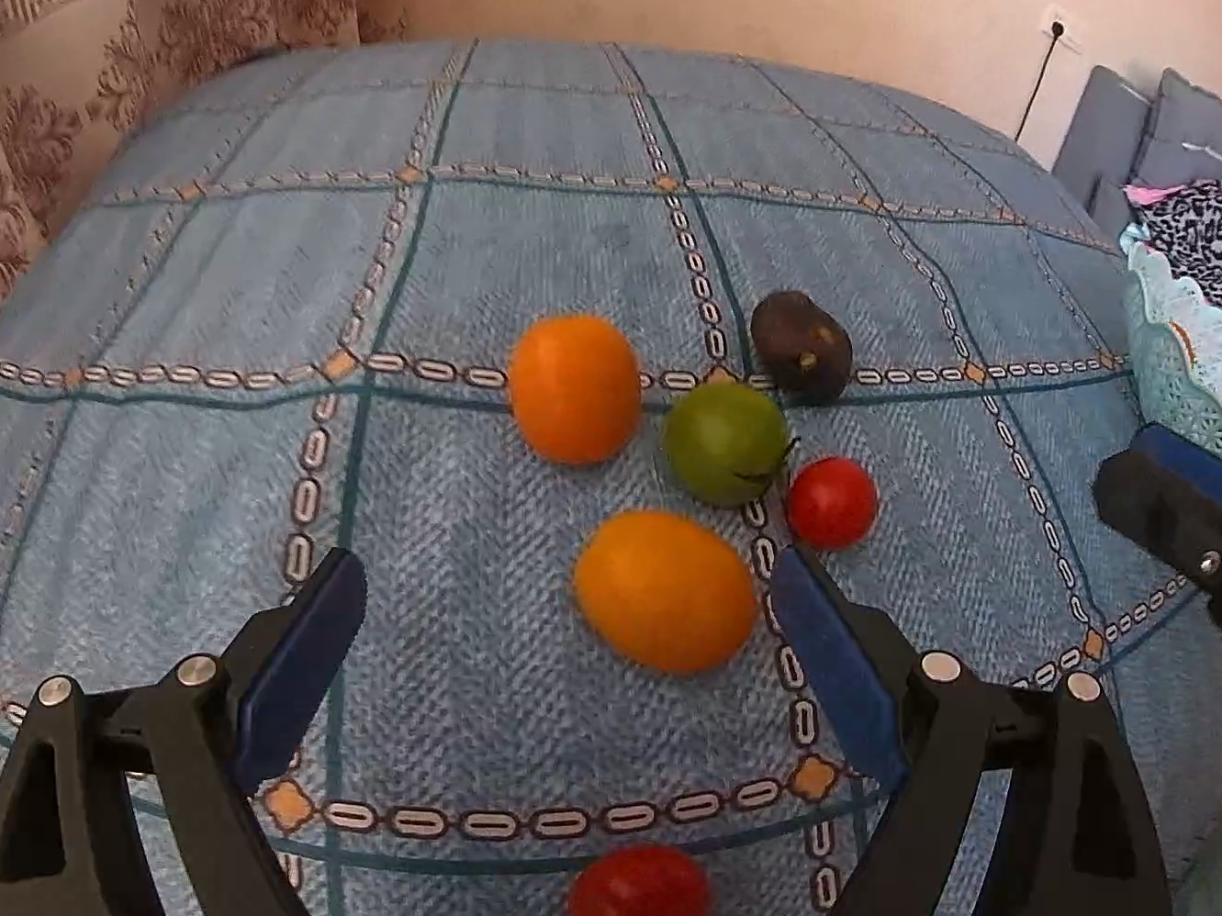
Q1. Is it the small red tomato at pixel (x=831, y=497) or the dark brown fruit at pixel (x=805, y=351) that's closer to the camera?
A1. small red tomato

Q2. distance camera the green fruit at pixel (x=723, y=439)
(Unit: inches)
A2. 5.6

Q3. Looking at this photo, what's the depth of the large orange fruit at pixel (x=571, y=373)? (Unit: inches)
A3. 5.7

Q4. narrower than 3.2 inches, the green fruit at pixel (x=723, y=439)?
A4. yes

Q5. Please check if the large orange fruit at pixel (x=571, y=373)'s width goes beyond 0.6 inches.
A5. yes

